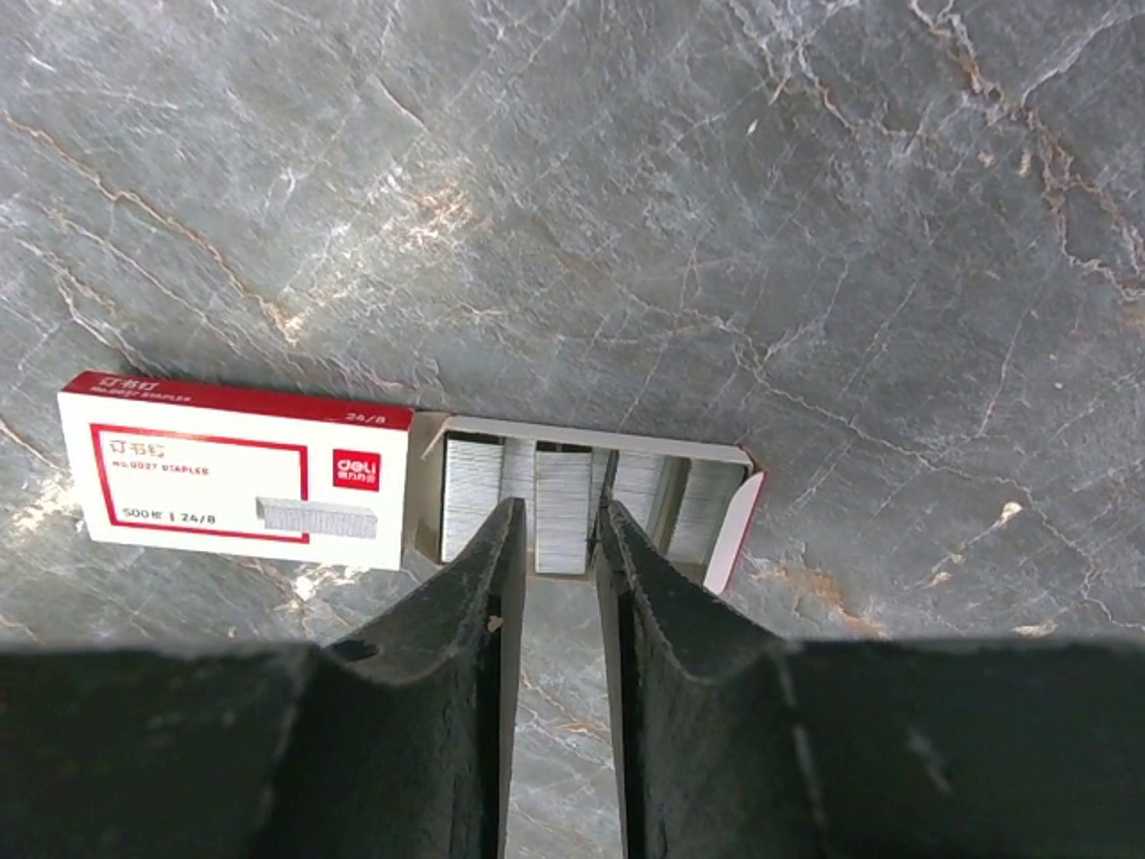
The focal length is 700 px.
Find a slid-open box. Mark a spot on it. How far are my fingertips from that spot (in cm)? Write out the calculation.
Where the fingertips would meet: at (558, 516), depth ≈ 14.9 cm
Slid-open box: at (181, 464), depth ≈ 14.8 cm
Ahead = object depth - fingertip depth = 14.8 - 14.9 = -0.1 cm
Right of the fingertips ≈ -8.0 cm
Down from the fingertips ≈ -1.1 cm
Total distance = sqrt(ahead^2 + right^2 + down^2) = sqrt((-0.1)^2 + (-8.0)^2 + (-1.1)^2) = 8.1 cm
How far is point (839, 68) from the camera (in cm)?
11.9
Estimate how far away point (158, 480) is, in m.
0.149
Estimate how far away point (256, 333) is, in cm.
14.6
